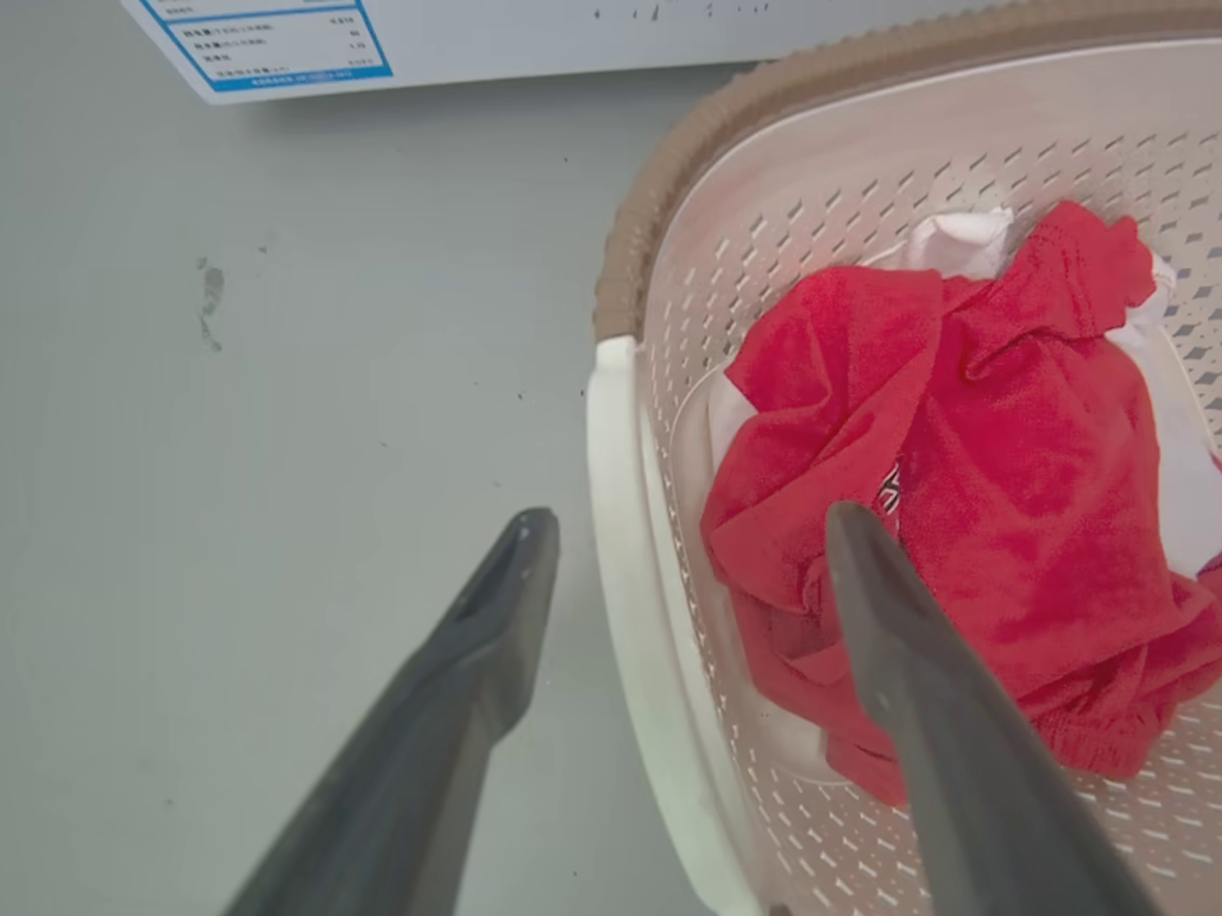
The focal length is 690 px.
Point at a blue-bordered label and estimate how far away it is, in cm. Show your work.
Location: (257, 43)
Edge pixels: (176, 46), (379, 46)
Apparent size = 379 − 176 = 203 px
Real size ≈ 7.5 cm
Distance = focal length × real size / apparent size = 690 × 7.5 / 203 = 25.5 cm
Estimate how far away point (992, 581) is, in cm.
24.9
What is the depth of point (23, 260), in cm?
33.0
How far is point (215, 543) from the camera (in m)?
0.311
